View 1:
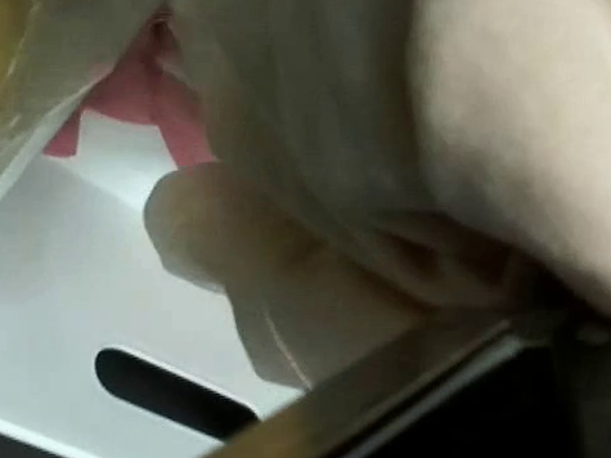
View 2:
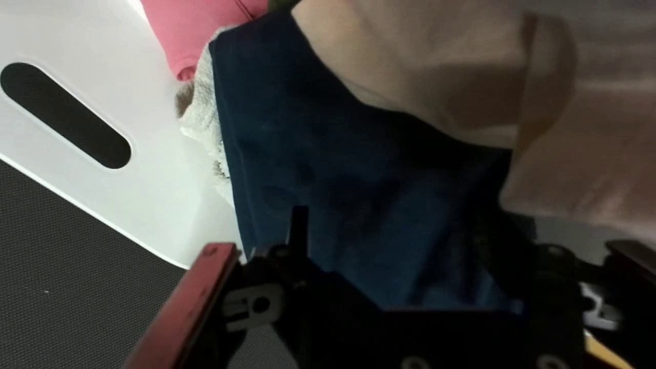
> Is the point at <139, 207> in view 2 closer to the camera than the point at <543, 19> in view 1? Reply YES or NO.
NO
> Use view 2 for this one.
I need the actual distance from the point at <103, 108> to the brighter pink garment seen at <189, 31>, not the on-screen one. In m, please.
0.093 m
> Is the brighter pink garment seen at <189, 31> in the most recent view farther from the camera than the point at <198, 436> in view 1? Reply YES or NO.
NO
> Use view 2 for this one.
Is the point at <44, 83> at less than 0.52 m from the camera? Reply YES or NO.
YES
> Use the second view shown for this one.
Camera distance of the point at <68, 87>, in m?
0.278 m
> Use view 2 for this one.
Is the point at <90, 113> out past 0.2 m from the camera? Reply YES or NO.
YES
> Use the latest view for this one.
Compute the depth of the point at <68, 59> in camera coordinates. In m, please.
0.276 m
